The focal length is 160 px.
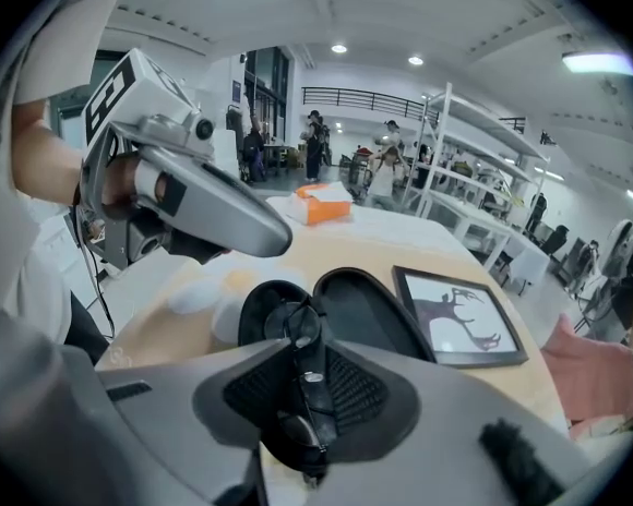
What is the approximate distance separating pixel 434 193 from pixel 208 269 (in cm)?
211.4

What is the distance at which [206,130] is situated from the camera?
101 millimetres

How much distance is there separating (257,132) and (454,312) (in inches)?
145.45

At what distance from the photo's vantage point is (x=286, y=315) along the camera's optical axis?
0.161 meters

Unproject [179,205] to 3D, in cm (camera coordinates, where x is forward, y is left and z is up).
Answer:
(7.4, 7.7, 2.7)

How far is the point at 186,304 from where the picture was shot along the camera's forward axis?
167 mm

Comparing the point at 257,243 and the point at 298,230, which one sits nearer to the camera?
the point at 257,243

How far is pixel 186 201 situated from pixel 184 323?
15.3 centimetres

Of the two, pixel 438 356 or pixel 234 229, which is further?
pixel 438 356

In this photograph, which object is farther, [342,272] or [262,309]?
[342,272]

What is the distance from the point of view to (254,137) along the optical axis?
2639mm

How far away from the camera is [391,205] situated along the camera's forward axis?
2257 millimetres

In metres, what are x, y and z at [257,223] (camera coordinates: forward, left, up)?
(0.092, 0.035, 0.018)

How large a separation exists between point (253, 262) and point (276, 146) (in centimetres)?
402.1

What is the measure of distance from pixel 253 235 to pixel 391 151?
2701 mm

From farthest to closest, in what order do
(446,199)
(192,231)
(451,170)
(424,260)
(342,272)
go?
(451,170)
(446,199)
(424,260)
(342,272)
(192,231)

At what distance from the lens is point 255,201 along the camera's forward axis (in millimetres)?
105

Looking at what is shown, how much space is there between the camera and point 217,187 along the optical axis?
8.1 centimetres

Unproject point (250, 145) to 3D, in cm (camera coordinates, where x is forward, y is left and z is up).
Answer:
(260.5, 120.9, 200.4)

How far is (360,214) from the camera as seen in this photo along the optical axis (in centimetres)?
47.2

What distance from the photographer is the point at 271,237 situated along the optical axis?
0.324 ft

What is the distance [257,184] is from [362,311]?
133.49 inches

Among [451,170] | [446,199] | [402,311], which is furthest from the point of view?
[451,170]
